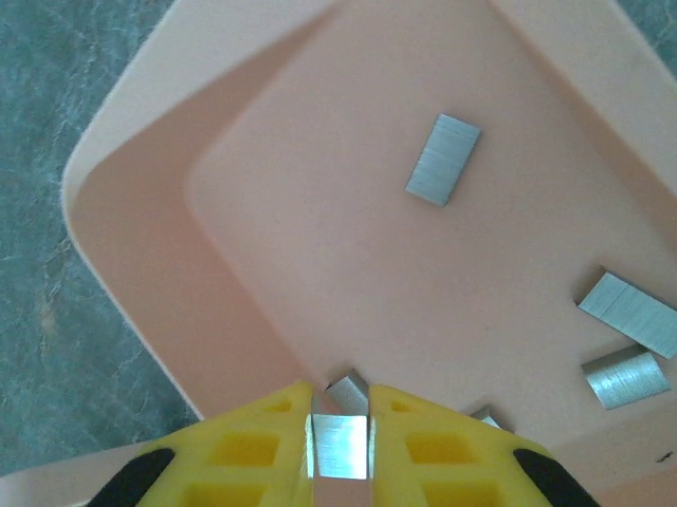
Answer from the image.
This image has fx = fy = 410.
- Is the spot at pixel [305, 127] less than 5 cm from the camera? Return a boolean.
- false
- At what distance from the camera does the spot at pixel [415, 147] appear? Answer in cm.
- 12.0 cm
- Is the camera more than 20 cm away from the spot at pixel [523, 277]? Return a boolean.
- false
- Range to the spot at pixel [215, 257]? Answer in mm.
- 152 mm
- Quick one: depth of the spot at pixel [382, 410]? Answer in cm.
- 7.7 cm
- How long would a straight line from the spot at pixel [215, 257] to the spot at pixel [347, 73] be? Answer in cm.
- 7.9 cm
